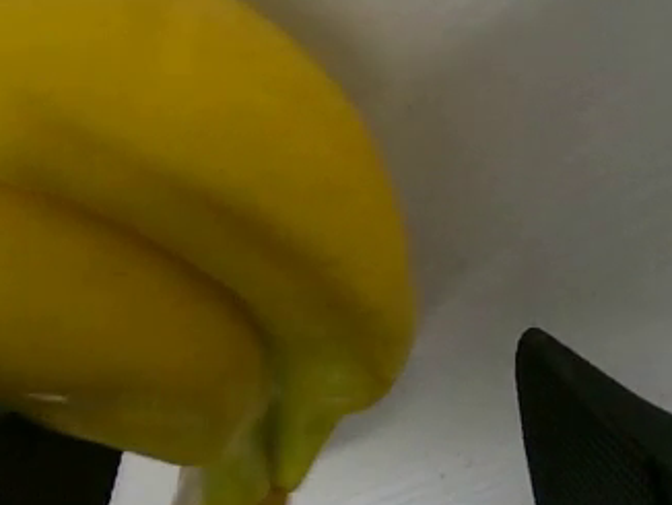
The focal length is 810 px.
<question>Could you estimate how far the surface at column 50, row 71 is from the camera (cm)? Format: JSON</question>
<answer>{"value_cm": 8.4}</answer>
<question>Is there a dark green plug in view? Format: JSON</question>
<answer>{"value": false}</answer>
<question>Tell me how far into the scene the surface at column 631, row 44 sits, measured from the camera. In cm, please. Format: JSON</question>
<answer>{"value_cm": 12.8}</answer>
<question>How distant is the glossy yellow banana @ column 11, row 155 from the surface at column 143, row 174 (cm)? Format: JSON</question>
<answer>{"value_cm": 1.3}</answer>
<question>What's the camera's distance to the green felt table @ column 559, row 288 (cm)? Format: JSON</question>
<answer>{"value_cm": null}</answer>
